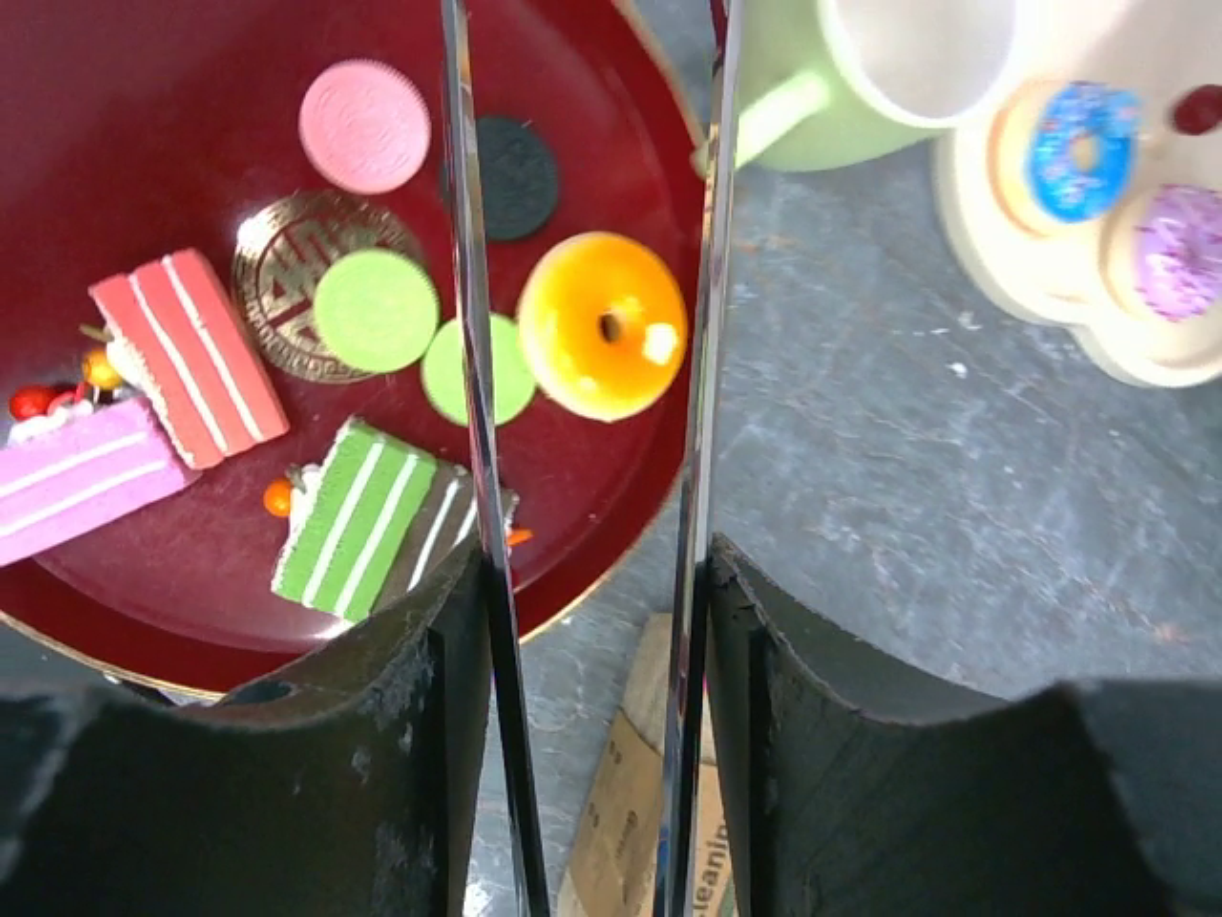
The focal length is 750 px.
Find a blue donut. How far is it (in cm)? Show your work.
Location: (1096, 113)
Opposite edges: (1064, 219), (1103, 84)
Size in pixels = √((1103 − 1064)² + (219 − 84)²) = 141 px
True size ≈ 6.2 cm
Distance from the camera = focal length × true size / size in pixels = 750 × 6.2 / 141 = 33.0 cm
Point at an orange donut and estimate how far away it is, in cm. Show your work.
Location: (600, 306)
Opposite edges: (562, 406), (642, 245)
Size in pixels = √((642 − 562)² + (406 − 245)²) = 180 px
True size ≈ 7.0 cm
Distance from the camera = focal length × true size / size in pixels = 750 × 7.0 / 180 = 29.2 cm
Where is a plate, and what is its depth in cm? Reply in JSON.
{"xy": [149, 144], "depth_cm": 25.5}
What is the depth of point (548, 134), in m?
0.297
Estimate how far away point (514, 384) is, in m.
0.295
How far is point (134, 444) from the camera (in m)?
0.239
